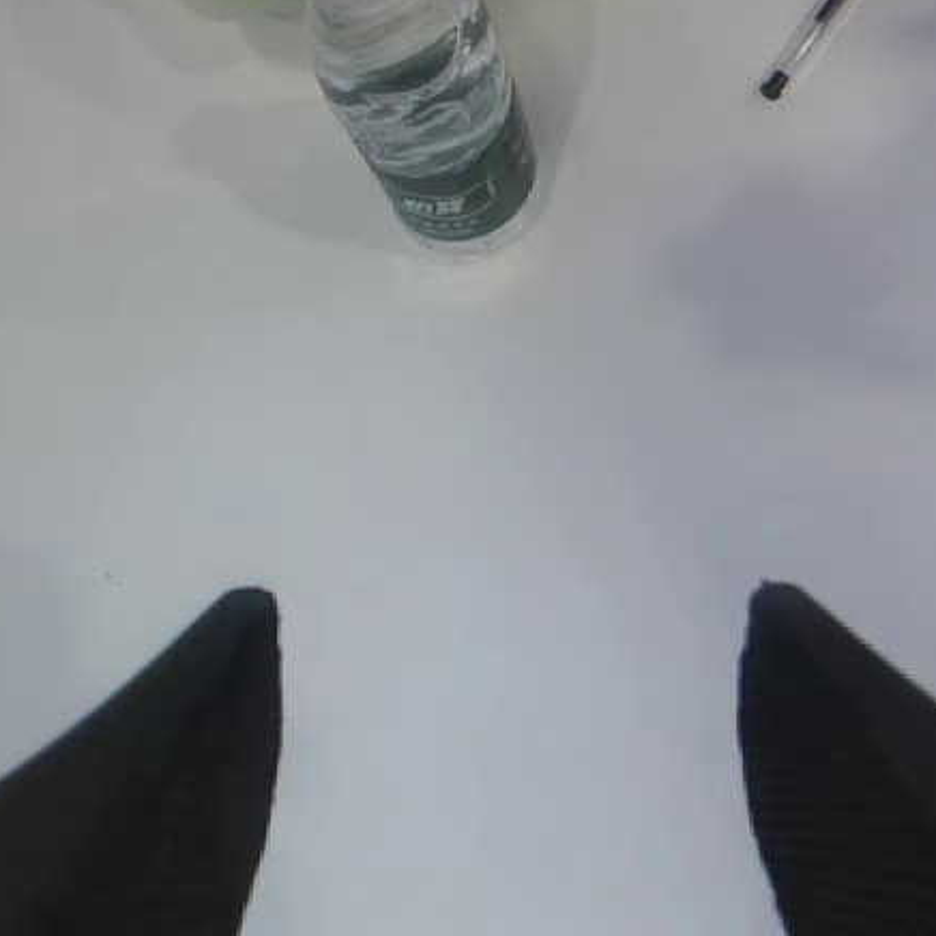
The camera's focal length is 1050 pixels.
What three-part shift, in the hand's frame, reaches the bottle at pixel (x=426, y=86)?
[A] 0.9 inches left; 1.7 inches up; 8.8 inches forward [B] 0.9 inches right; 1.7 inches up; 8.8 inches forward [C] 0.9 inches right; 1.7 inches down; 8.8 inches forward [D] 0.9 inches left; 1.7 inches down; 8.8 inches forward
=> A
